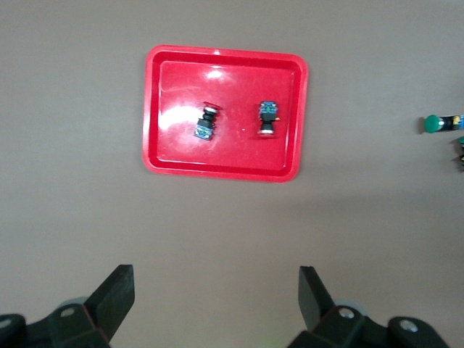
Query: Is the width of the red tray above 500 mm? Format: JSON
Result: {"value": false}
